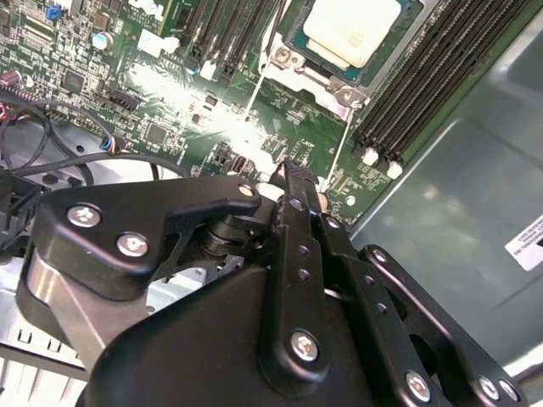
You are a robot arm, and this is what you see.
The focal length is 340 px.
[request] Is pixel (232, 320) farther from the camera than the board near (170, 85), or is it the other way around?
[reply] the board near (170, 85)
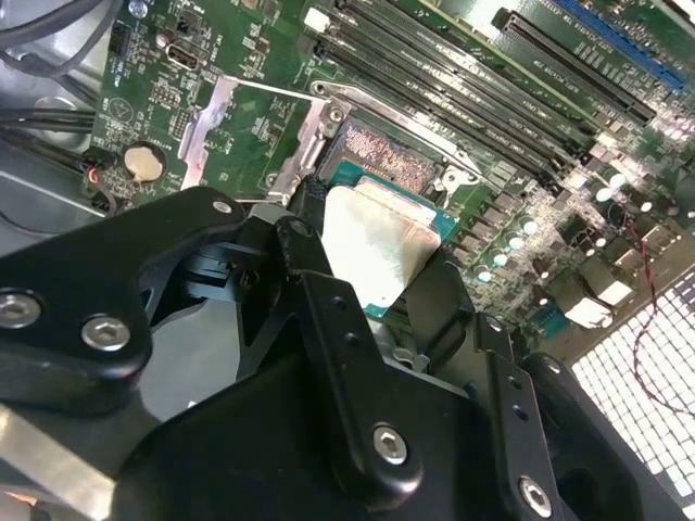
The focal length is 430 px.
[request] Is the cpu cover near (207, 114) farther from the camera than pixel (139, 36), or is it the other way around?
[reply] pixel (139, 36)
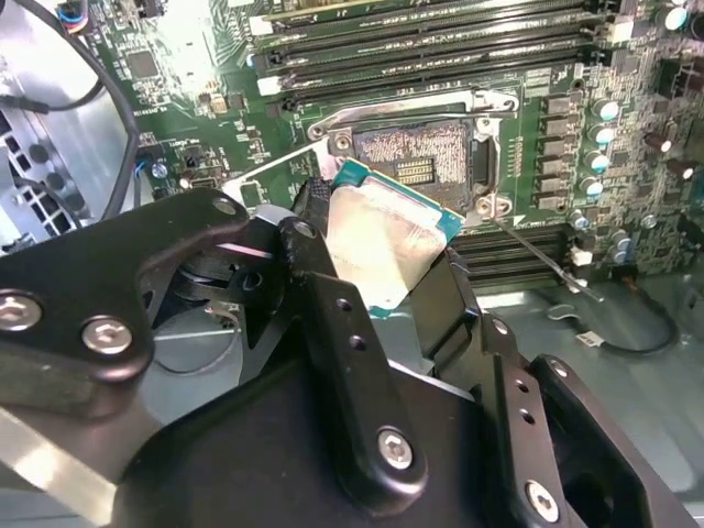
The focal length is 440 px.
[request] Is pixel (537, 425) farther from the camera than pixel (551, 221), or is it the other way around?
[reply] pixel (551, 221)
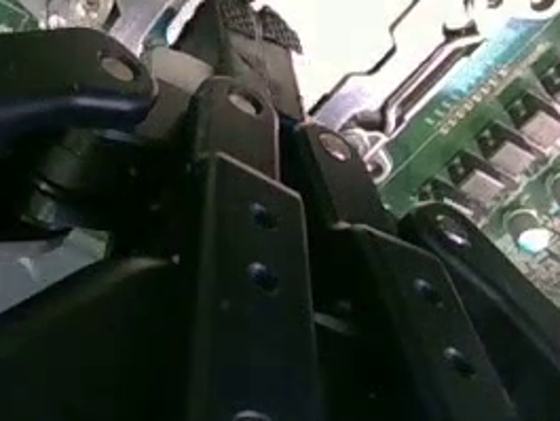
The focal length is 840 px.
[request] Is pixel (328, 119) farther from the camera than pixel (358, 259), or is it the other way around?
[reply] pixel (328, 119)
